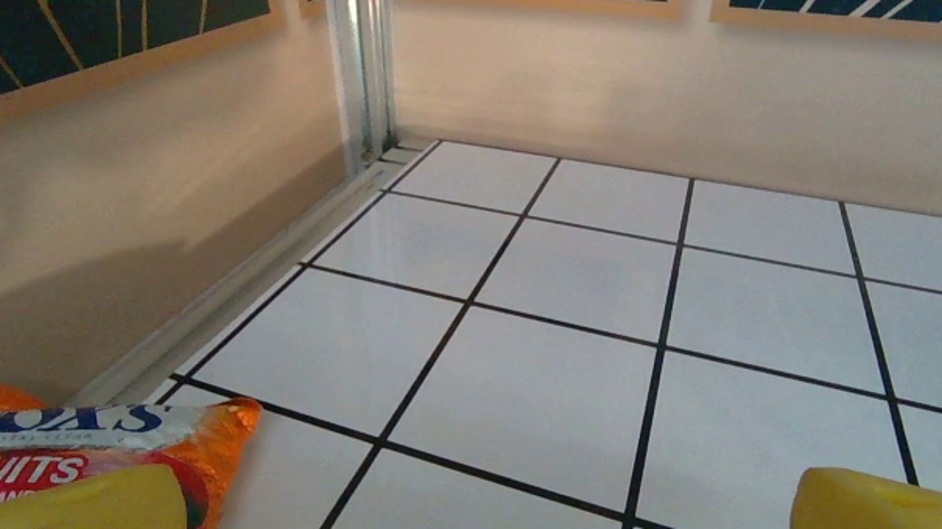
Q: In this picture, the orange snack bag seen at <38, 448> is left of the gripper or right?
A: left
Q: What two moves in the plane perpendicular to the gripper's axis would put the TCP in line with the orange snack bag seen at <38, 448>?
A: left: 144 mm, down: 66 mm
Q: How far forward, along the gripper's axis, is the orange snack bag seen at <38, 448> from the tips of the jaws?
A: 82 mm
